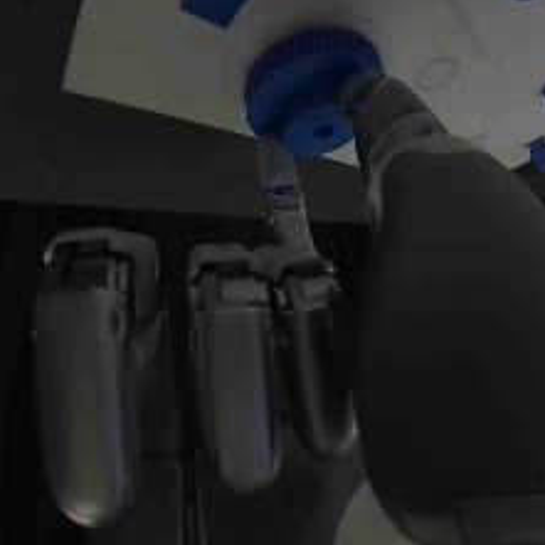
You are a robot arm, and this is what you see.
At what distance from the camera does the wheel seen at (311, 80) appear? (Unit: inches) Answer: Its depth is about 4.9 inches.
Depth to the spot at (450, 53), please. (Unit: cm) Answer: Its depth is about 12.4 centimeters.
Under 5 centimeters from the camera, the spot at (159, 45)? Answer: no
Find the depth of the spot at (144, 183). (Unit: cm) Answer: Roughly 21.5 centimeters.
